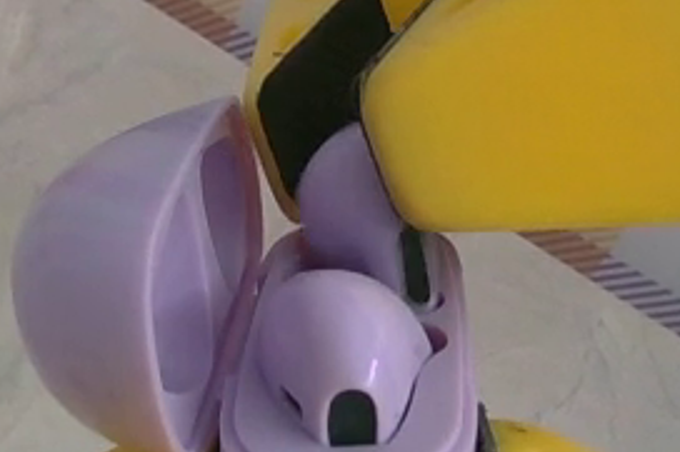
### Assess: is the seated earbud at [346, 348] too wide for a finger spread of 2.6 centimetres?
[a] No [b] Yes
a

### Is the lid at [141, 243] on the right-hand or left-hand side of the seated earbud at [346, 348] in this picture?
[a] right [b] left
b

